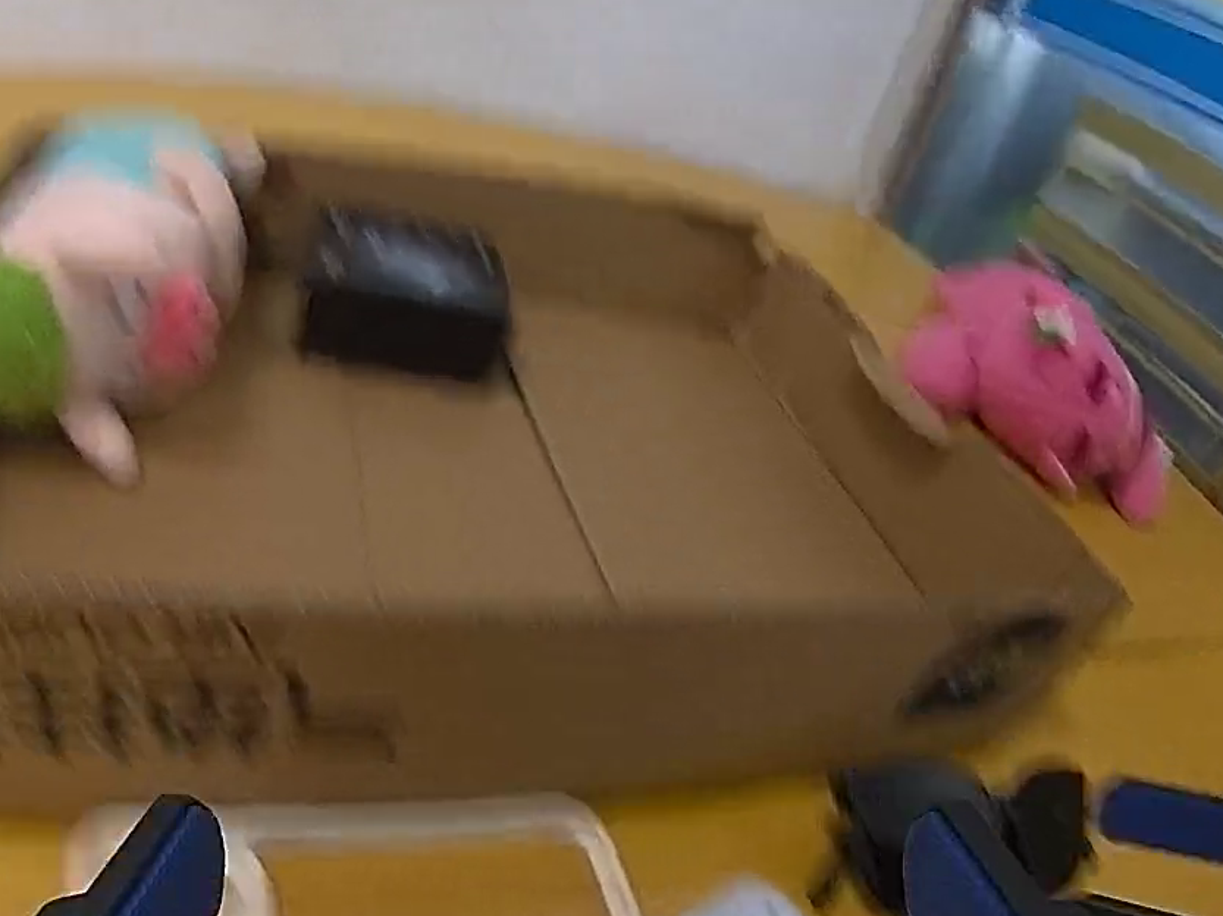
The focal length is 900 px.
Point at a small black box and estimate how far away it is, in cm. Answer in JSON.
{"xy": [408, 286], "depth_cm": 39.5}
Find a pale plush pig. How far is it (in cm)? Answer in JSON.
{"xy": [106, 303], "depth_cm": 27.4}
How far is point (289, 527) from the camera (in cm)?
31.4
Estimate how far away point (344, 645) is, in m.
0.189
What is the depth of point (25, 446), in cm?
29.8
